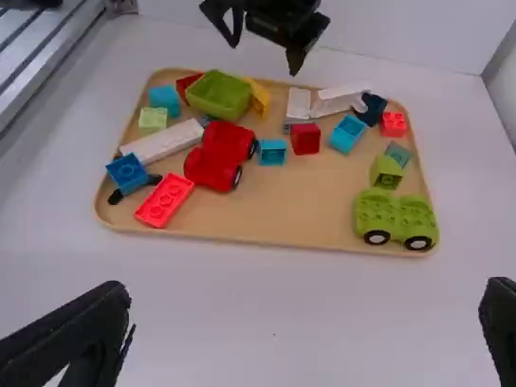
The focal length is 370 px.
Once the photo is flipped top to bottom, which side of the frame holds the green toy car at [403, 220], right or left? Right
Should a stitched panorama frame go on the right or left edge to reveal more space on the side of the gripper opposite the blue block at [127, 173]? Right
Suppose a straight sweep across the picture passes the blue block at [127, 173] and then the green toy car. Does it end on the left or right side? Right
